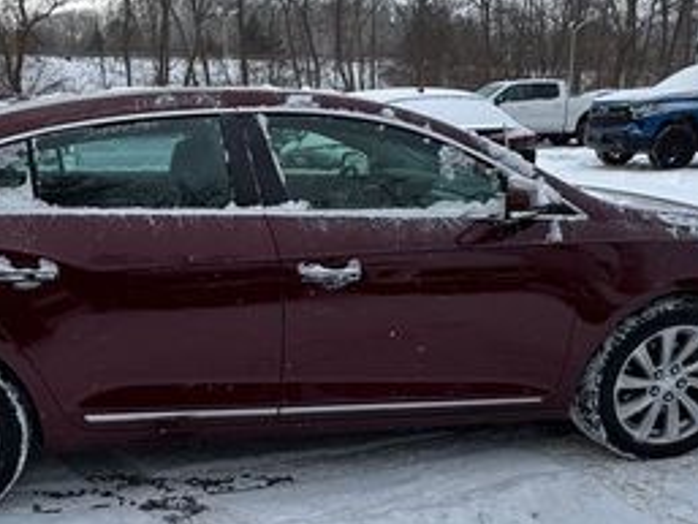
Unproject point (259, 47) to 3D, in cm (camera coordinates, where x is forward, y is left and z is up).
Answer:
(5243, 519, 1190)

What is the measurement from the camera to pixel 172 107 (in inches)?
138

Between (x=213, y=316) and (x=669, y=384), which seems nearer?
(x=213, y=316)

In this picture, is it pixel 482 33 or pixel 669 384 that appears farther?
pixel 482 33

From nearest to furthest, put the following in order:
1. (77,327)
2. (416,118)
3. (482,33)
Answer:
1. (77,327)
2. (416,118)
3. (482,33)

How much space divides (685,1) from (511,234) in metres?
60.8

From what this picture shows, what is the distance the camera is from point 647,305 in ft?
13.0

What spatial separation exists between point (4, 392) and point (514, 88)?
76.7ft

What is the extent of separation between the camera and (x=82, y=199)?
3.31m

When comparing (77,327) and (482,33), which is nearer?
(77,327)

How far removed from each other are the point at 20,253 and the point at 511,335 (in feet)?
6.26

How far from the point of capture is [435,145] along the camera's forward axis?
375 centimetres

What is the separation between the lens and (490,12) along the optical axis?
55.2 meters

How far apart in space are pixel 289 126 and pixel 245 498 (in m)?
1.44

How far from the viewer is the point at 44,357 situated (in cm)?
319

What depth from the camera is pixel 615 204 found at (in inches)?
158

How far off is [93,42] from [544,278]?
50608mm

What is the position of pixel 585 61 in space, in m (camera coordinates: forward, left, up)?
(57.02, -13.27, 11.43)

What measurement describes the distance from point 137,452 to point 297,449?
70 cm

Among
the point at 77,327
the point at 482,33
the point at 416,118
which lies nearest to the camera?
the point at 77,327

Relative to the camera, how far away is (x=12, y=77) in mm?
42873

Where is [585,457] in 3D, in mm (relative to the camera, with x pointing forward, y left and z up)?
(3990, -972, -828)

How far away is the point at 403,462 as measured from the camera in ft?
12.6
